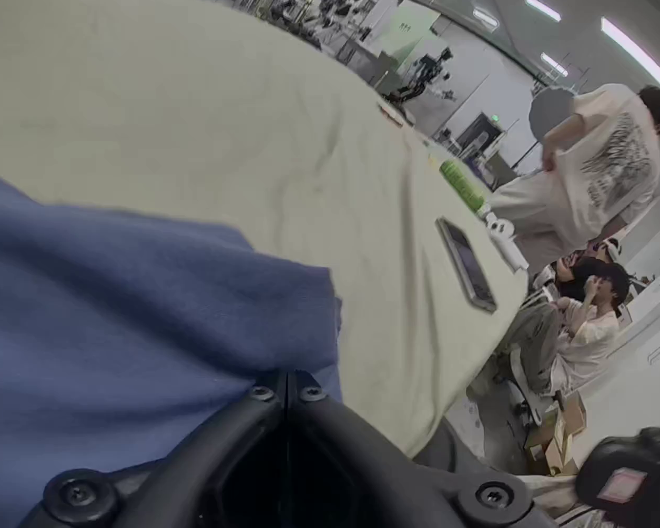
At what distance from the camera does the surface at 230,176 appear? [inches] Roughly 8.1 inches.
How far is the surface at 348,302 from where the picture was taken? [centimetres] Roughly 21.2 centimetres.
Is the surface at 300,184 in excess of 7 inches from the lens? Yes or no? Yes.
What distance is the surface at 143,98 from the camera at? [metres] Roughly 0.190 metres.
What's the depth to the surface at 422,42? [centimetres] Roughly 413.8 centimetres.
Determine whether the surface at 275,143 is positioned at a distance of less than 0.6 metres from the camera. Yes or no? Yes.
